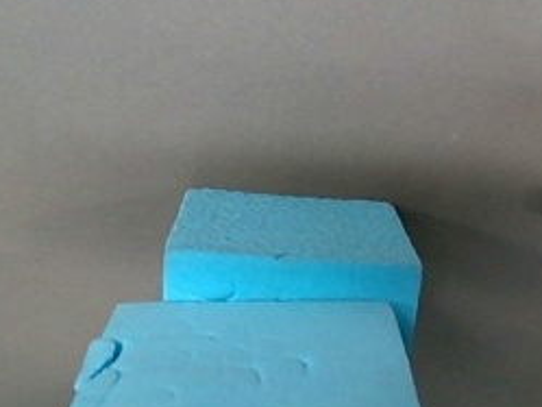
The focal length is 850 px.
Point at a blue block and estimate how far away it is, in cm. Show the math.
Pixel: (240, 247)
Edge pixels: (171, 230), (419, 279)
Apparent span = √((419 − 171)² + (279 − 230)²) = 253 px
True span ≈ 5.5 cm
Distance from the camera = focal length × true span ÷ apparent span = 850 × 5.5 ÷ 253 = 18.5 cm
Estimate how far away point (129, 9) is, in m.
0.229
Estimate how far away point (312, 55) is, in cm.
23.4
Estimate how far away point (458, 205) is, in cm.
24.7
